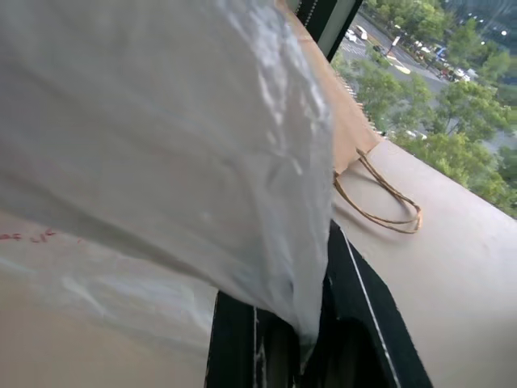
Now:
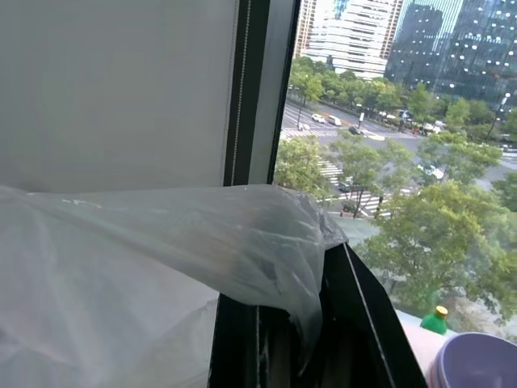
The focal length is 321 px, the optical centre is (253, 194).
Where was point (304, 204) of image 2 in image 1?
moved
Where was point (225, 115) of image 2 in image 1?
out of view
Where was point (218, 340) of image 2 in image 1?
on the gripper
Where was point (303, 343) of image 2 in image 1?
on the gripper
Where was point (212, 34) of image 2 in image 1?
out of view
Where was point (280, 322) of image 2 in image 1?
on the gripper
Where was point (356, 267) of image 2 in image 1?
on the gripper
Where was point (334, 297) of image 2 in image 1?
on the gripper
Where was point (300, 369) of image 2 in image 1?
on the gripper
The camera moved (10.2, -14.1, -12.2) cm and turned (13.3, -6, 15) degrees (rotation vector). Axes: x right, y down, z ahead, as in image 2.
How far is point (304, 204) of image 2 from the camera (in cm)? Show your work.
In image 1: it moved, so can't triangulate
Estimated depth ≈ 7.8 cm
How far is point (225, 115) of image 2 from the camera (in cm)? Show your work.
In image 1: out of view, so can't triangulate
Estimated depth ≈ 59.2 cm
